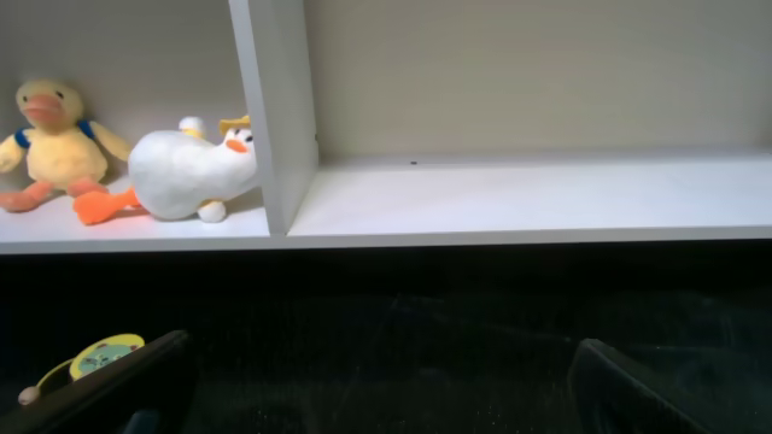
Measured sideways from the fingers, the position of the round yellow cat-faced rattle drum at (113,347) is 225 mm left.
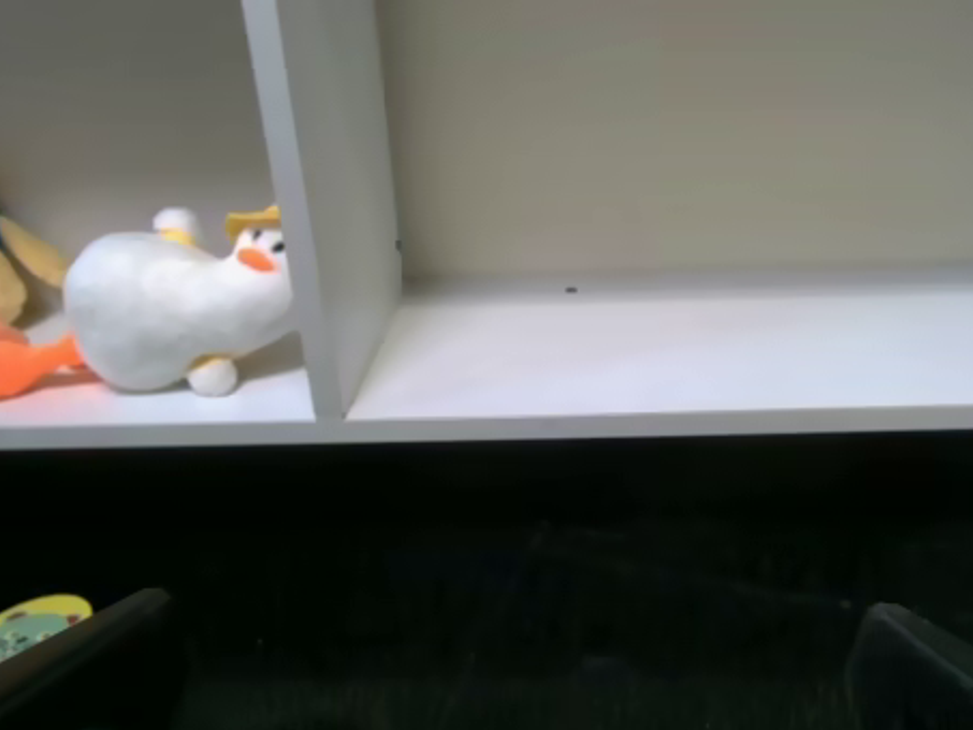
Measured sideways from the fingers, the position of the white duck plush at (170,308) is 169 mm left.
